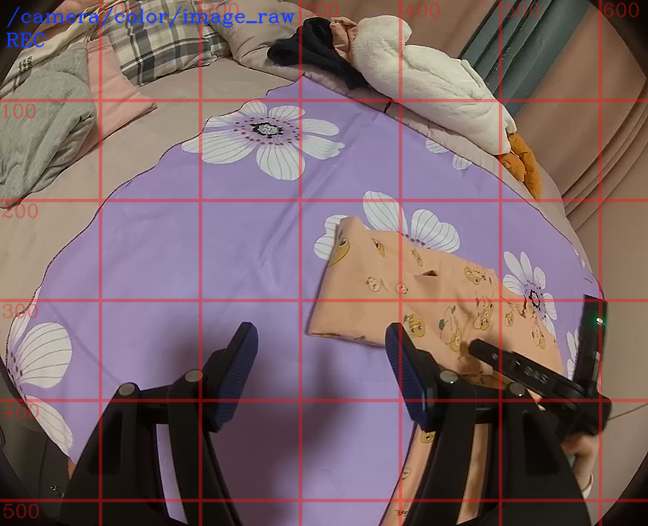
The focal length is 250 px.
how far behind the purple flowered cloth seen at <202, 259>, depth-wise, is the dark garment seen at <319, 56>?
9.1in
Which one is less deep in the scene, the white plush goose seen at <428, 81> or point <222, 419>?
point <222, 419>
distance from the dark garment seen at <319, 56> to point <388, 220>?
17.9in
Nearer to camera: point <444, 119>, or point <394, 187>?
point <394, 187>
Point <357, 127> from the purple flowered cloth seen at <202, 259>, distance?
15.8in
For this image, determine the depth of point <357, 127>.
17.3in
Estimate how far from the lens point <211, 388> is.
2.8in
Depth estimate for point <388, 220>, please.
12.3in
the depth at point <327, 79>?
19.0in
